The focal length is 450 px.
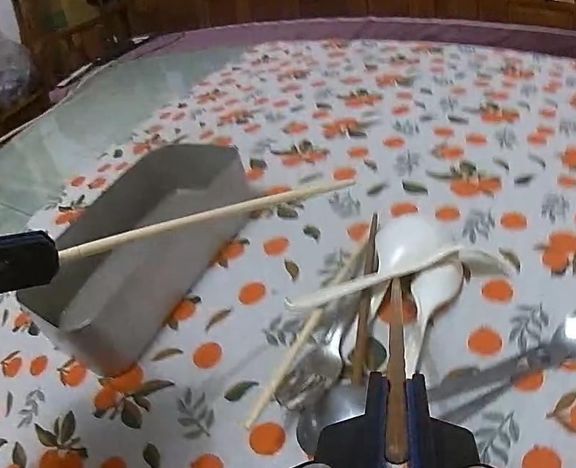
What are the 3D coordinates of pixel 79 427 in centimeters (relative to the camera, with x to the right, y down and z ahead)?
(-15.4, 12.7, 27.0)

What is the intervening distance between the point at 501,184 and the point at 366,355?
20.1 centimetres

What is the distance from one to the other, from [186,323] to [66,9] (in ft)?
6.66

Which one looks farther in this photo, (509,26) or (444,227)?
(509,26)

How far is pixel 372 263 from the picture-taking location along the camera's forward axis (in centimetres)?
30.4

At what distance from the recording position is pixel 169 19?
181.6cm

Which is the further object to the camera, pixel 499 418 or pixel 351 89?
pixel 351 89

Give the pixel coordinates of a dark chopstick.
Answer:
[396,362]

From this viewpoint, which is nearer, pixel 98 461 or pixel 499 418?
pixel 499 418

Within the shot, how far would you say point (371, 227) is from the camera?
0.33 metres

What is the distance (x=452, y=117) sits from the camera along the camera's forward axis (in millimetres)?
452

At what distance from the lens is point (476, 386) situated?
0.22 metres

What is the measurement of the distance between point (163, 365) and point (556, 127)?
1.419 ft

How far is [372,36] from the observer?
110.4 centimetres

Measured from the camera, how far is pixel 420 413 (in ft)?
0.31

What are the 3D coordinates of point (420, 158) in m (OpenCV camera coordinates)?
(0.121, -0.073, 0.404)

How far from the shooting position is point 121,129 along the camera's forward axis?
676 mm

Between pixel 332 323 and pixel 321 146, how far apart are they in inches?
9.05
